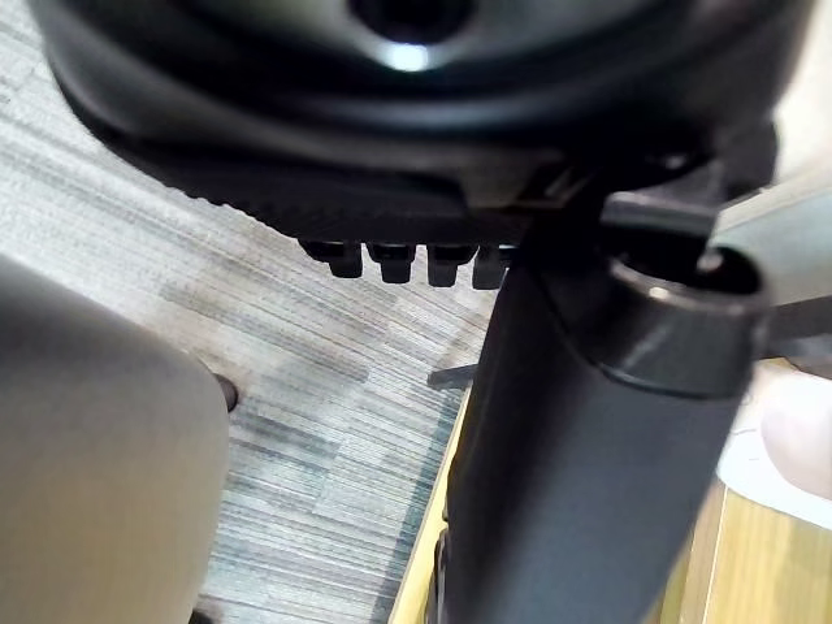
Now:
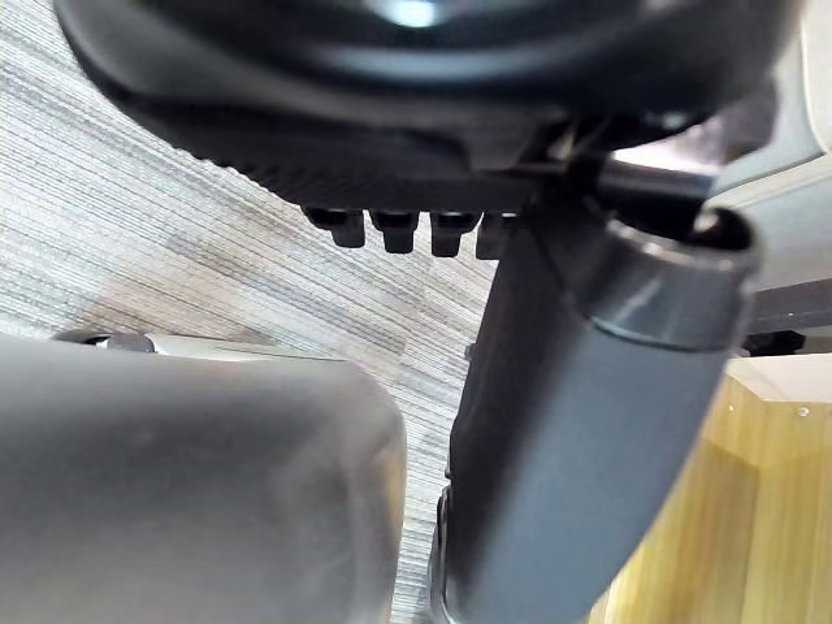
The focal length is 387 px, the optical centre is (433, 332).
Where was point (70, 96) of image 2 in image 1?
[86, 178]
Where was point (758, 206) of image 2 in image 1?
hidden
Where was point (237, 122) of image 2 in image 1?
on the gripper
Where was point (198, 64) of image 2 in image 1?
on the gripper
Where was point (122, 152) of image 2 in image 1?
[126, 220]
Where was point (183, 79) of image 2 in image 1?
on the gripper
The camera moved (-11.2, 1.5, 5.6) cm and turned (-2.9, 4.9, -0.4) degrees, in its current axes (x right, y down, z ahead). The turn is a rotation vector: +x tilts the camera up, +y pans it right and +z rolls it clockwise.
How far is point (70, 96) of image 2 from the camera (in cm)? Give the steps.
Match in image 1: (86, 178)
Lens distortion: too large to triangulate
Estimated depth ≈ 37.7 cm
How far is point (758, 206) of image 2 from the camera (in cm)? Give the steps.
Match in image 1: hidden, so can't triangulate
Estimated depth ≈ 55.7 cm
